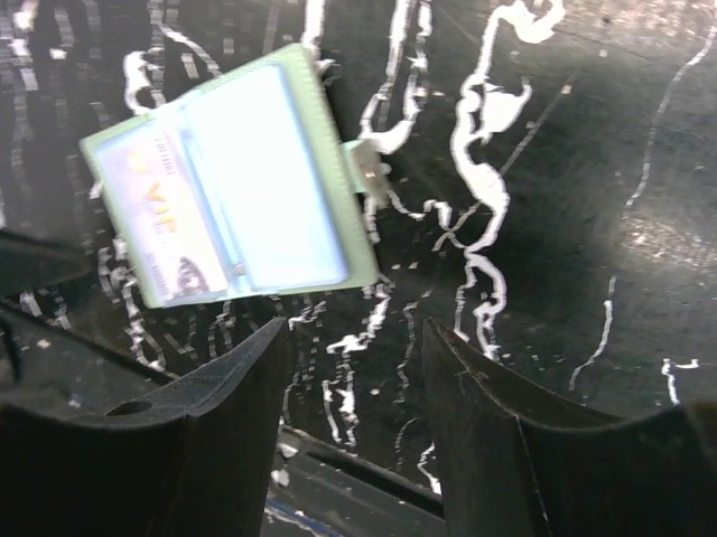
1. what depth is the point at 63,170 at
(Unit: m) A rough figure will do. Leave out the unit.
0.27
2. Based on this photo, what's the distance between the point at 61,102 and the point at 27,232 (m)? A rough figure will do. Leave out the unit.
0.11
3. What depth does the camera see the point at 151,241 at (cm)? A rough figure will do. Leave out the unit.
24
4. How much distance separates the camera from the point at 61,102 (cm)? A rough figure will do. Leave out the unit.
25
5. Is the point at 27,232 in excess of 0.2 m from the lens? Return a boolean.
True
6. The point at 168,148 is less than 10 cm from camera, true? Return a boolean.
False
